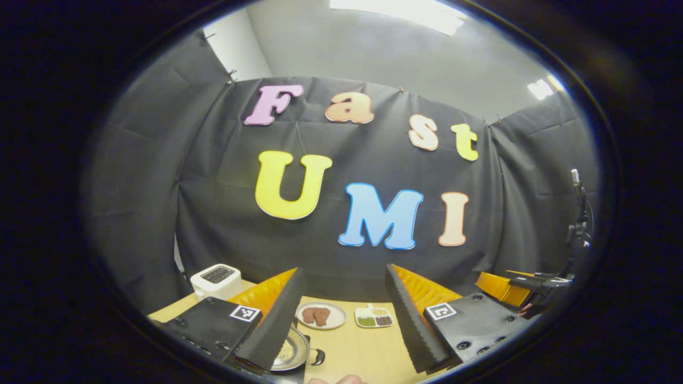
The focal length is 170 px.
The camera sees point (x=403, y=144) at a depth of 595 mm.
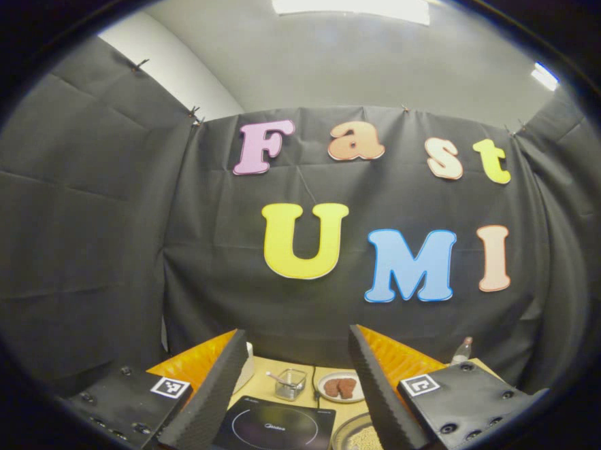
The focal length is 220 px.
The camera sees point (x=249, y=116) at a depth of 1154 mm.
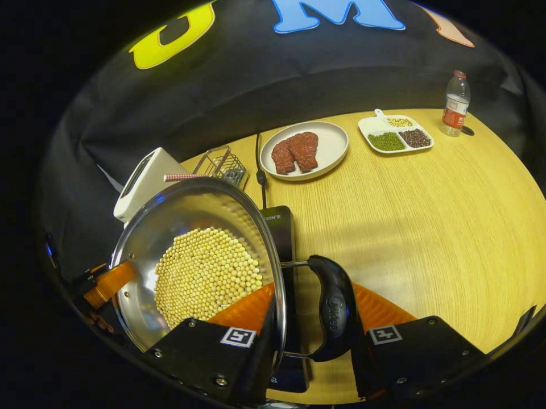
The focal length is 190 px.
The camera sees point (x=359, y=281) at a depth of 211 mm.
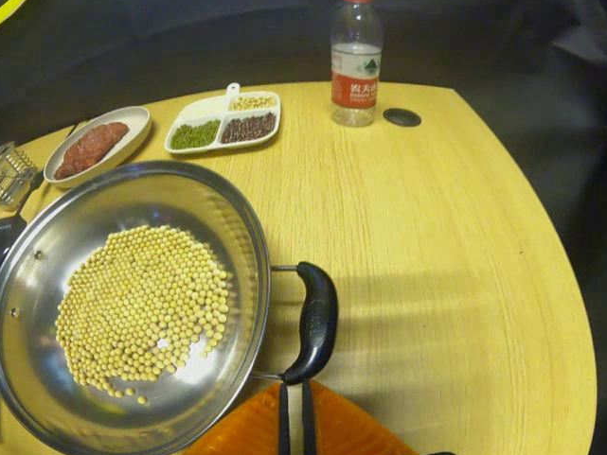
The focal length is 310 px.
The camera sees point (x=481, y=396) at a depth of 163 mm.
